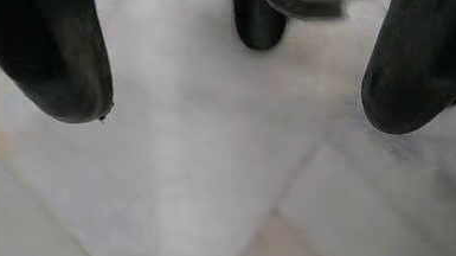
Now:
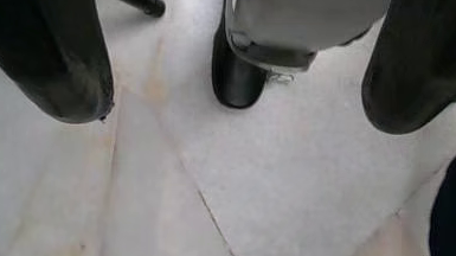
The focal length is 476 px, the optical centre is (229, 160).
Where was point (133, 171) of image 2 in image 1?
[0, 226]
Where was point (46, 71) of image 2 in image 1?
on the gripper
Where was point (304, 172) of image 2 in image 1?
[172, 189]
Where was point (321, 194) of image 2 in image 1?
[194, 208]
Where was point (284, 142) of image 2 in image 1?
[145, 164]
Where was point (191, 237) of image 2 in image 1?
out of view
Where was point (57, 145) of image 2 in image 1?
out of view
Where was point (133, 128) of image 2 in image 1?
out of view
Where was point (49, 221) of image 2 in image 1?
out of view
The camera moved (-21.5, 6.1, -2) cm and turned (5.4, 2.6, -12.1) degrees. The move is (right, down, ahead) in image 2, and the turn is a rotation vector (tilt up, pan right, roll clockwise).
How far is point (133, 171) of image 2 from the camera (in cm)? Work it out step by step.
Match in image 1: (0, 226)
Lens distortion: small
With the camera's turn undone = (0, 226) rotated by (-5.4, -2.6, 12.1) degrees = (-44, 220)
Disparity in x = -44 - 133 = -177 px
Pixels from centre = -44 - 229 = -273 px
Depth = (focal length × move right - pixels from centre × move ahead) / disparity = (476 × (-21.5) - (-273) × (-2)) / (-177) = (-10234 - 546) / (-177) = -10780 / (-177) = 60.9 cm
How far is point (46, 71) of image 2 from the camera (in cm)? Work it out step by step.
Match in image 1: it moves with the camera, so can't triangulate
Depth ≈ 7.5 cm
